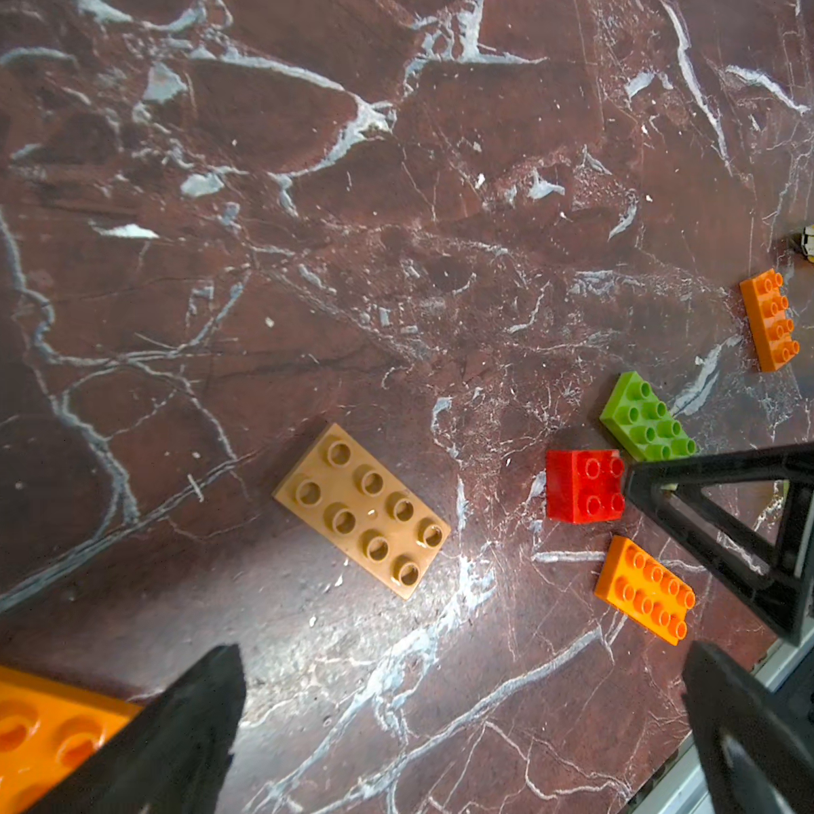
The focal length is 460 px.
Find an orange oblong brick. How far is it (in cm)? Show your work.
Pixel: (642, 589)
Endpoints: (630, 617), (662, 566)
Apparent size = sqrt((662 - 630)^2 + (617 - 566)^2) = 60 px
True size: about 3.1 cm
Depth = focal length * true size / apparent size = 460 * 3.1 / 60 = 23.8 cm
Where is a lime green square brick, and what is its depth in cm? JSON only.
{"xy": [637, 419], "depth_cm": 24.7}
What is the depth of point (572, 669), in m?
0.23
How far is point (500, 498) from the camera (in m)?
0.21
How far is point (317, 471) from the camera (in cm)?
16.2
